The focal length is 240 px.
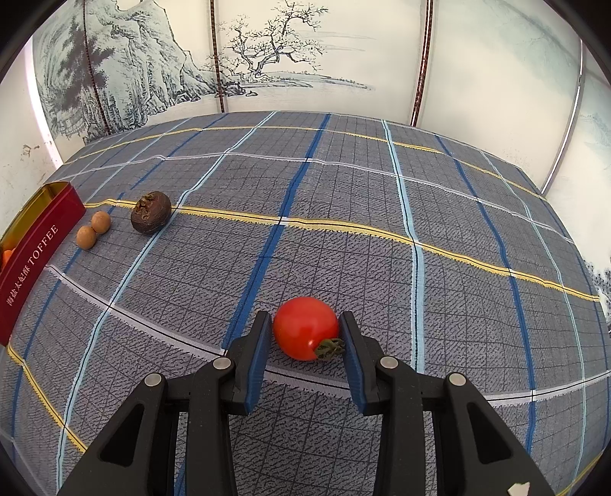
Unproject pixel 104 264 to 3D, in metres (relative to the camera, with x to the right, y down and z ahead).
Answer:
(-0.179, 0.005, 0.154)

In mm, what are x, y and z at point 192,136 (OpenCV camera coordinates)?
(-189, -209, 326)

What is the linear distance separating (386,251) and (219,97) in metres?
0.614

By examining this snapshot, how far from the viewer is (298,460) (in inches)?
3.19

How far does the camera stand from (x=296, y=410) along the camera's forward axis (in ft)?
0.322

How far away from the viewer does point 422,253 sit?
0.529 feet

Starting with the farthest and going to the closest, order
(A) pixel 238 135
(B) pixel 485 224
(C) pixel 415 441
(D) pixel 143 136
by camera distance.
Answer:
(D) pixel 143 136, (A) pixel 238 135, (B) pixel 485 224, (C) pixel 415 441

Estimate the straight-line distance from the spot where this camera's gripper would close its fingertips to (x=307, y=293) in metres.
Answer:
0.020

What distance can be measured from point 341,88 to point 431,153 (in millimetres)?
292

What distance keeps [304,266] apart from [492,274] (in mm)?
156

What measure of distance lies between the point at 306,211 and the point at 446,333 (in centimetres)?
13.9

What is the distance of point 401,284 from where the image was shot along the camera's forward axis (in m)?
0.144

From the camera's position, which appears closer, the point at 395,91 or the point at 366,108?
the point at 395,91

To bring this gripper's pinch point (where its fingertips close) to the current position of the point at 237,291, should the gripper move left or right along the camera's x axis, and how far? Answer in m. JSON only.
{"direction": "left", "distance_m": 0.042}

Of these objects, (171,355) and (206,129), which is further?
(206,129)

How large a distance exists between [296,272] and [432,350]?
0.321 feet

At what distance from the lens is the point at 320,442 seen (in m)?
0.088

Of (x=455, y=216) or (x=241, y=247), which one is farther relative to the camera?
(x=455, y=216)

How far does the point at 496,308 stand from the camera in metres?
0.129

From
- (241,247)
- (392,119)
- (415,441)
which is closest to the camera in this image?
(415,441)

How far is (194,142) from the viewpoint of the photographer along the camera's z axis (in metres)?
0.305

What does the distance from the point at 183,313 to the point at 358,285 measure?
0.112 metres

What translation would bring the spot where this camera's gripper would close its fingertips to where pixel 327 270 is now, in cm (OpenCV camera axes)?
(1.4, -2.9, 2.2)

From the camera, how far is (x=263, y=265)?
0.154m

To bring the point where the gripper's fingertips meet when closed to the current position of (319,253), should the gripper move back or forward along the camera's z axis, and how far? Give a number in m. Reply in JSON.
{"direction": "forward", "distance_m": 0.031}

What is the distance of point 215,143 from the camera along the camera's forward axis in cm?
29.4

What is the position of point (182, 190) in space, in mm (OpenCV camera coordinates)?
(-127, -72, 216)
